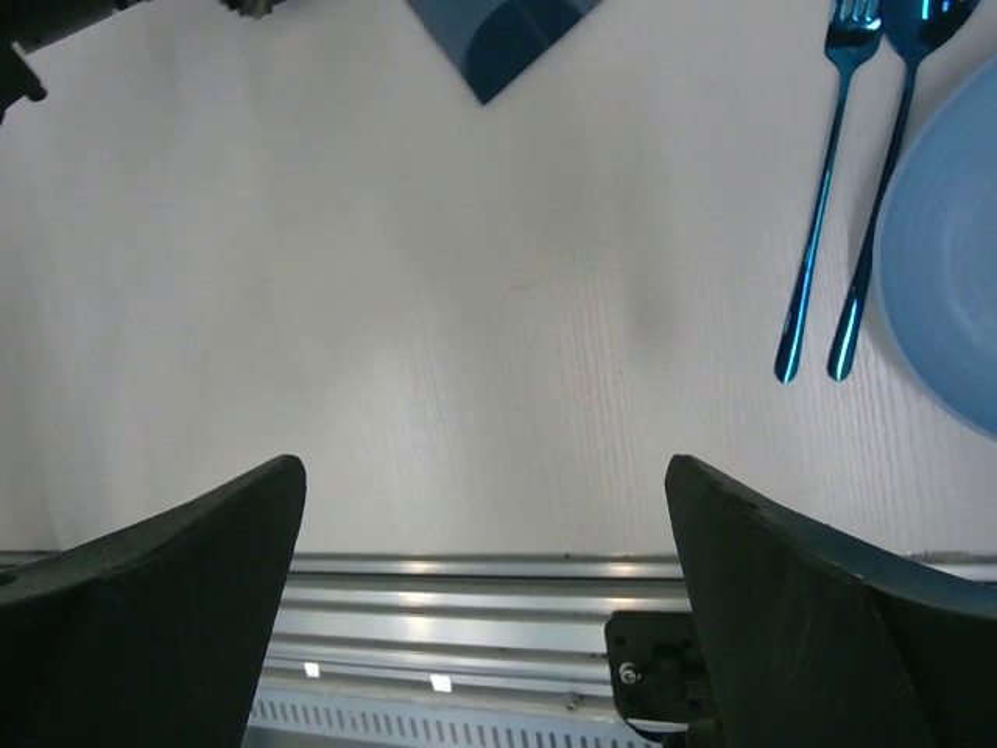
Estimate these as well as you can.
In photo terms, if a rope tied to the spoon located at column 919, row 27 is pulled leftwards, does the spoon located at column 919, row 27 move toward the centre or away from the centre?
toward the centre
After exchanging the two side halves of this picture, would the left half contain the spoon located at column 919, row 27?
yes
